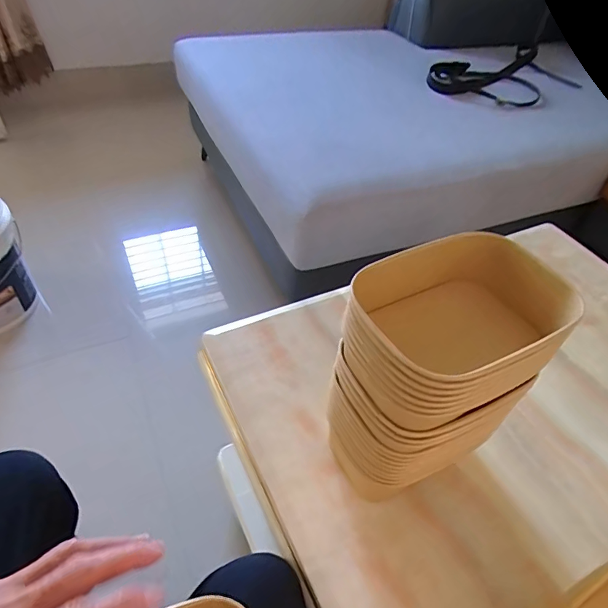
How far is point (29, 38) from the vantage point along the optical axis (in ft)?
5.307

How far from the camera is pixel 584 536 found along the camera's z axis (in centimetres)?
43.7

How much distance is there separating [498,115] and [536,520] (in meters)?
1.069

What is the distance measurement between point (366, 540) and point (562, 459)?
0.242 meters

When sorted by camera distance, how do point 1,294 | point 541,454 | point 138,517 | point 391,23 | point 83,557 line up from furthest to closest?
1. point 391,23
2. point 1,294
3. point 138,517
4. point 541,454
5. point 83,557

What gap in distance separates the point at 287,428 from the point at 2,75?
2034 millimetres

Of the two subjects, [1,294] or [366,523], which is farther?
[1,294]

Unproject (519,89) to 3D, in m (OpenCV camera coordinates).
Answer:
(0.622, -0.620, 1.298)

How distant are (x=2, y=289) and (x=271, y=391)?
828mm

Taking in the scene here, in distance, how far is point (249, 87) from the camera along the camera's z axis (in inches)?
56.55

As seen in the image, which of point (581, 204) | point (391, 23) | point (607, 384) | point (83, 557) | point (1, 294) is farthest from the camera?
point (391, 23)

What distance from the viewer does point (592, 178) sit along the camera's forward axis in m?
1.098

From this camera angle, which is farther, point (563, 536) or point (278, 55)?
point (278, 55)

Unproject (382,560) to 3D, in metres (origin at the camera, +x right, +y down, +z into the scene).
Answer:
(0.073, 0.241, 0.419)

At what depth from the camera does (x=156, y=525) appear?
887 mm

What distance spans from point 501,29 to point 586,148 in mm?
654

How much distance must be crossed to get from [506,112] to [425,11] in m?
0.560

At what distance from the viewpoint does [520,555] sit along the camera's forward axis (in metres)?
0.425

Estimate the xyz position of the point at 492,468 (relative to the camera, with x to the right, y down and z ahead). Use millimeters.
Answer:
(202, 177, 480)

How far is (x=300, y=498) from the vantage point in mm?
447

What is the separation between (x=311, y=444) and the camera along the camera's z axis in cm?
49.0

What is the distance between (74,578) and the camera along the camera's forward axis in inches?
9.98

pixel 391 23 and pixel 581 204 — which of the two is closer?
pixel 581 204
